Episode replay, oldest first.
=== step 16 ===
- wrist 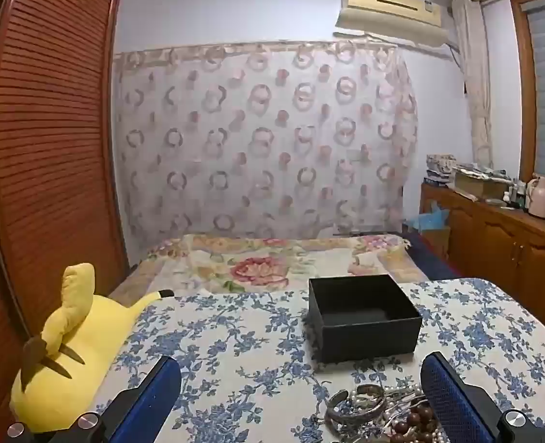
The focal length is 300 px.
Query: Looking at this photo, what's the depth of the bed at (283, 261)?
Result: approximately 1.36 metres
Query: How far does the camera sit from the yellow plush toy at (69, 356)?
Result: approximately 0.46 metres
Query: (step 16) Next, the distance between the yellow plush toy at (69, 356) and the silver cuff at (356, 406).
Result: approximately 0.55 metres
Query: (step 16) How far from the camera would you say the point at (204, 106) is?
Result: approximately 2.07 metres
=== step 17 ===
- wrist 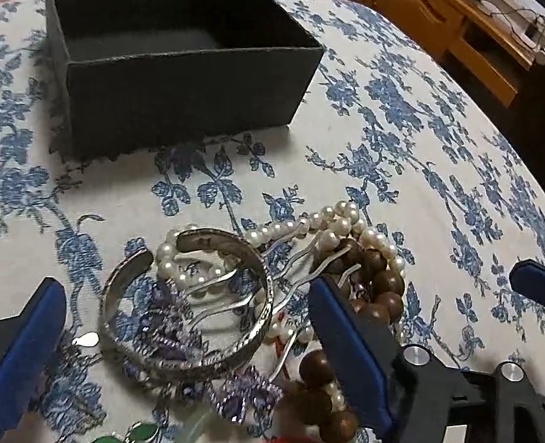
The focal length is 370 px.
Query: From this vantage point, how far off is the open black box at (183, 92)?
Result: approximately 0.15 metres
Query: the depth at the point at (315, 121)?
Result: approximately 0.24 metres
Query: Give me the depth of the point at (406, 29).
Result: approximately 1.24 metres
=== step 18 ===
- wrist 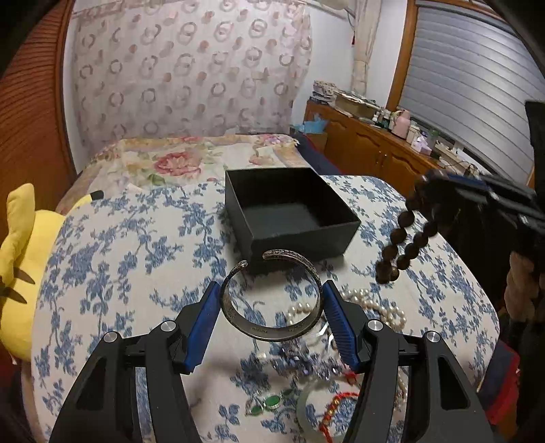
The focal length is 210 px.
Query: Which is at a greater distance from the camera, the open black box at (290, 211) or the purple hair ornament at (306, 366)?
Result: the open black box
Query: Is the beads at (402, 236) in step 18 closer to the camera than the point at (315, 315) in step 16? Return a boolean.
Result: true
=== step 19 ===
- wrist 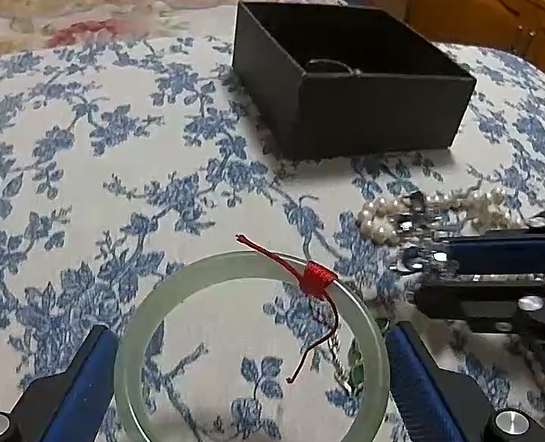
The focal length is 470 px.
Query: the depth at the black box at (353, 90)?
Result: approximately 0.25 metres
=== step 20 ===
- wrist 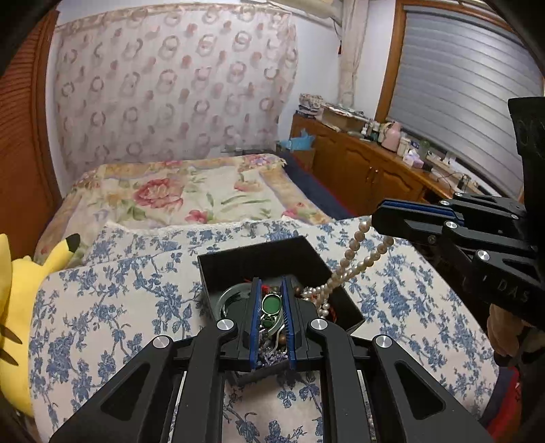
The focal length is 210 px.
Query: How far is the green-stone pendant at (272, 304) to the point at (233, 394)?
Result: approximately 0.11 metres
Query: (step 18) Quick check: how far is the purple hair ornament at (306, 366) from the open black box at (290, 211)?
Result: approximately 0.21 metres
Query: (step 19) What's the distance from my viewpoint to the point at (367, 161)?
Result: approximately 0.29 metres
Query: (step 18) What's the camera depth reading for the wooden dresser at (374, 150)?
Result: approximately 1.38 metres
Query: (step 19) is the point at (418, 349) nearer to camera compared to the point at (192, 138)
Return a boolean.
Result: true
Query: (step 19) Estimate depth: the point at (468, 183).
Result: approximately 0.29 metres
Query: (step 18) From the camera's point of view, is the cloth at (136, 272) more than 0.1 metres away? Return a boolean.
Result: true
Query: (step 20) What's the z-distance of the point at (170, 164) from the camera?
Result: approximately 1.11 metres
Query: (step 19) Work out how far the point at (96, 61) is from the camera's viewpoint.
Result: approximately 0.35 metres
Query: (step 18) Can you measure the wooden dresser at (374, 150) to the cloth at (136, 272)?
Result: approximately 1.65 metres
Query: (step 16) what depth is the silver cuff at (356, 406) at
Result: approximately 0.25 metres
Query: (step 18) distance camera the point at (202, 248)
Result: approximately 0.23 metres
